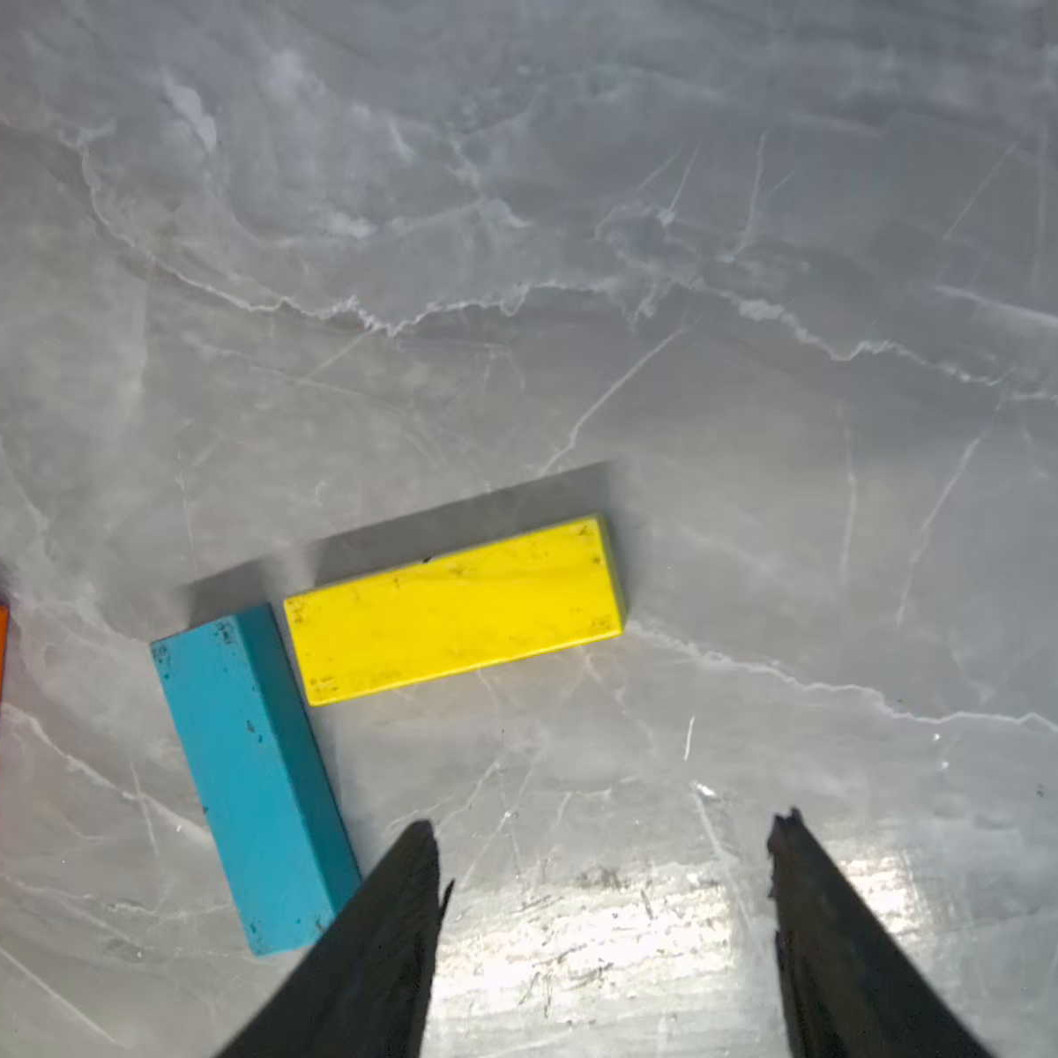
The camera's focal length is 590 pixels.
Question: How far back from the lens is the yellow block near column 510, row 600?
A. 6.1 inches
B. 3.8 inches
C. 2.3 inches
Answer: A

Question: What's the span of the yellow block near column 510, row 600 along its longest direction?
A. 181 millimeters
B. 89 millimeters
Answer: B

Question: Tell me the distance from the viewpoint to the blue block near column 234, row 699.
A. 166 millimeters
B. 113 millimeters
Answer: A

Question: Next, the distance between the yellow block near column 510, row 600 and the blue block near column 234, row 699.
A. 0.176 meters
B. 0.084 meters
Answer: B

